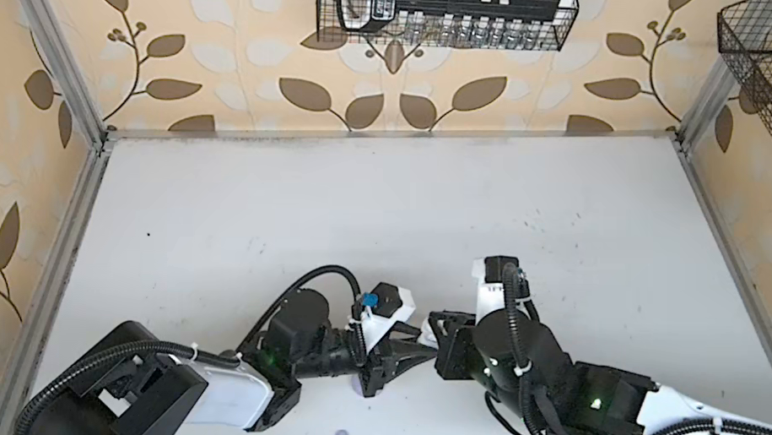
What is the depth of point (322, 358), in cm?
74.8
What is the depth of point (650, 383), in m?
0.56
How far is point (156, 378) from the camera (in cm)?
52.9
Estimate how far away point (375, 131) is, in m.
1.25
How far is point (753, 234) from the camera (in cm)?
106.6
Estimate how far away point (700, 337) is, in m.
0.95
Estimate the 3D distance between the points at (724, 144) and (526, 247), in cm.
45.0
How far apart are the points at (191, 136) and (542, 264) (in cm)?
70.5
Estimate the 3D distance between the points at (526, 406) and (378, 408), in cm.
35.4
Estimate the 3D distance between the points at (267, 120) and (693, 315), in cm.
82.8
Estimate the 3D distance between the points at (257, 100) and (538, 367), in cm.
80.6
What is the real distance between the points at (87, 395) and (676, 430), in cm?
47.3
